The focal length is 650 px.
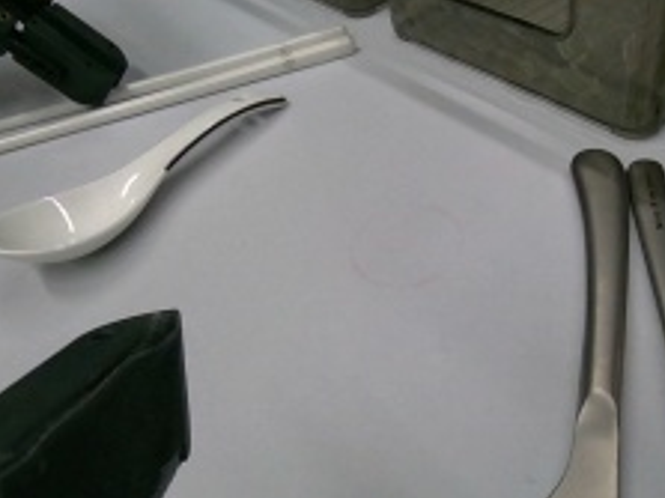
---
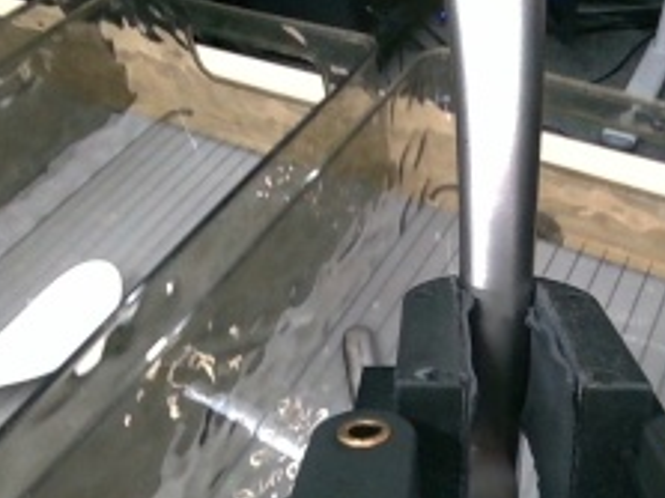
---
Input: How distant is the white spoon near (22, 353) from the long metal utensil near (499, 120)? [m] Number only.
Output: 0.249
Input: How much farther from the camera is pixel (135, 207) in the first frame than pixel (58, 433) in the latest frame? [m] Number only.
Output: 0.067
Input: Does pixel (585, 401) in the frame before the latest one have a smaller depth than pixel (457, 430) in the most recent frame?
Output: no
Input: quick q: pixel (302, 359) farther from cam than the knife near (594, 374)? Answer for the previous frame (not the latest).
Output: yes
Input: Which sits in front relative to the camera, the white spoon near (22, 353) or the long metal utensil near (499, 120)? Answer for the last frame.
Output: long metal utensil
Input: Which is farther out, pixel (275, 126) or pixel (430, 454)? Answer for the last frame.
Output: pixel (275, 126)
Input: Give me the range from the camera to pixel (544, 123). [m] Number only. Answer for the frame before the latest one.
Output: 0.250
